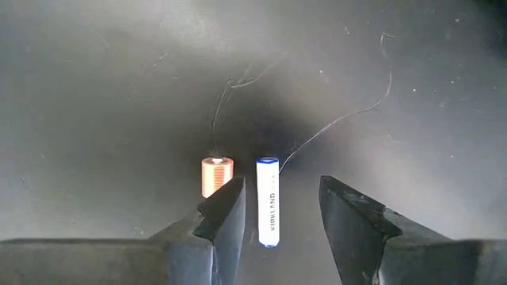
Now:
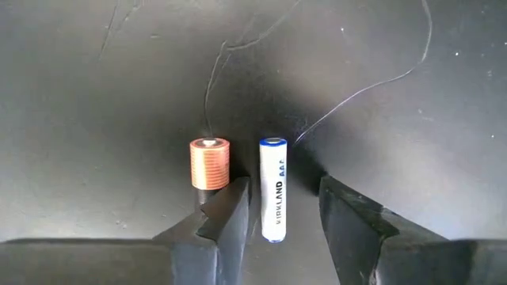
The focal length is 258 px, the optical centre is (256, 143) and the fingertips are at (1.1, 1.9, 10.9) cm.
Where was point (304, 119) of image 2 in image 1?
[293, 142]
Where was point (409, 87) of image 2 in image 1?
[378, 115]
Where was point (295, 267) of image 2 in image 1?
[289, 270]
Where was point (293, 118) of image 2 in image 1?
[284, 141]
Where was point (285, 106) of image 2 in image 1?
[278, 131]
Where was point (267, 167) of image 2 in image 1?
[262, 181]
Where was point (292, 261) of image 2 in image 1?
[286, 265]
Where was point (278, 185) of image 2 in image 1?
[271, 196]
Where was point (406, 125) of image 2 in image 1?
[378, 145]
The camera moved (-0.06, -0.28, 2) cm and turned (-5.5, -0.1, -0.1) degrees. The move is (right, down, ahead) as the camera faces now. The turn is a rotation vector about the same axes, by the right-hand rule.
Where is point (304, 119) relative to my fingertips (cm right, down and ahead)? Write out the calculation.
In image 1: (293, 142)
Lens distortion: small
With the camera's turn undone = (293, 142) rotated by (5.5, 0.1, 0.1) degrees = (294, 117)
Disparity in x = 294 - 304 = -10 px
Pixels from centre = 294 - 256 = 38 px
Depth = (focal length * move right - pixels from centre * move ahead) / disparity = (258 * (-0.06) - 38 * 2) / (-10) = (-15.48 - 76) / (-10) = -91.48 / (-10) = 9.1 cm
Right of the camera = (x - centre x) * depth / focal length = (304 - 256) * 9.1 / 258 = 1.7 cm
Down from the camera = (y - centre y) * depth / focal length = (119 - 143) * 9.1 / 258 = -0.8 cm
From the fingertips = (right, down, depth) - fingertips = (1.7, -0.8, 9.1) - (1.1, 1.9, 10.9) = (0.6, -2.7, -1.8) cm
Between the fingers? no
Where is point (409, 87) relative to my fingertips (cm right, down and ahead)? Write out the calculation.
In image 1: (378, 115)
Lens distortion: small
With the camera's turn undone = (378, 115) rotated by (5.5, 0.1, 0.1) degrees = (380, 90)
Disparity in x = 380 - 409 = -29 px
Pixels from centre = 380 - 256 = 124 px
Depth = (focal length * move right - pixels from centre * move ahead) / disparity = (258 * (-0.06) - 124 * 2) / (-29) = (-15.48 - 248) / (-29) = -263.48 / (-29) = 9.1 cm
Right of the camera = (x - centre x) * depth / focal length = (409 - 256) * 9.1 / 258 = 5.4 cm
Down from the camera = (y - centre y) * depth / focal length = (87 - 143) * 9.1 / 258 = -2.0 cm
From the fingertips = (right, down, depth) - fingertips = (5.4, -2.0, 9.1) - (1.1, 1.9, 10.9) = (4.3, -3.9, -1.8) cm
Between the fingers? no
